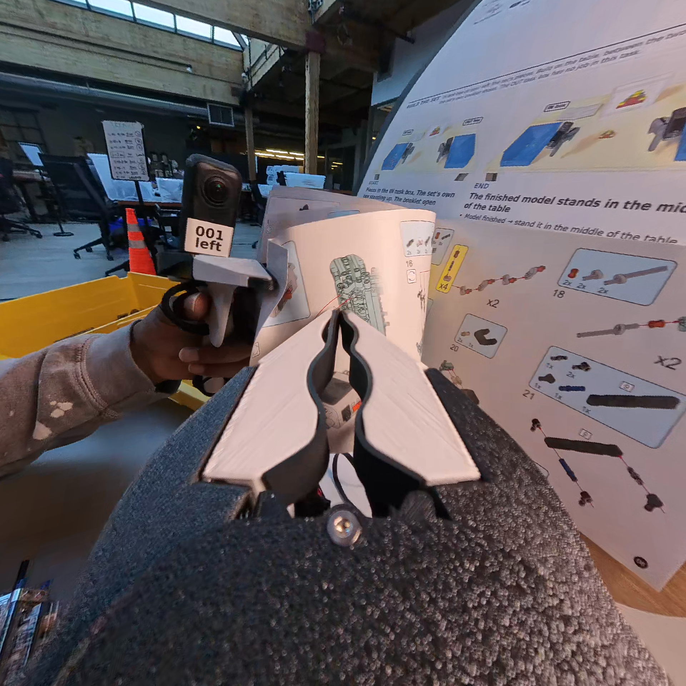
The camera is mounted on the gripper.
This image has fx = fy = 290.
Operator: Depth reading at the spot at 435,286?
Robot: About 8.1in
Operator: how far away is the spot at 680,555 from the camera in this shot
Robot: About 4.2in
Operator: Estimate the camera's range to the spot at 249,245.
Robot: About 178.6in
Operator: Camera-to-spot at 397,46 range?
Robot: About 180.1in
Operator: Depth estimate for the spot at 42,518, please.
Robot: About 10.9in
Operator: How far off is the spot at 451,527 from whoever took this picture?
Robot: About 2.0in
Operator: Quick one: depth of the spot at 88,318?
Robot: About 22.8in
